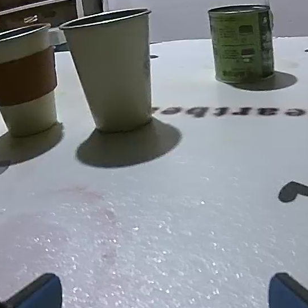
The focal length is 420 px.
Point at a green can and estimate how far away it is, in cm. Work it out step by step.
Position in the image: (242, 44)
Edge pixels: (212, 47), (273, 41)
Size in the image = √((273 − 212)² + (47 − 41)²) = 61 px
Real size ≈ 6.9 cm
Distance = focal length × real size ÷ size in the image = 420 × 6.9 ÷ 61 = 47.5 cm
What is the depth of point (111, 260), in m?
0.217
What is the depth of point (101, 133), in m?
0.385
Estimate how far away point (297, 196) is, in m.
0.244
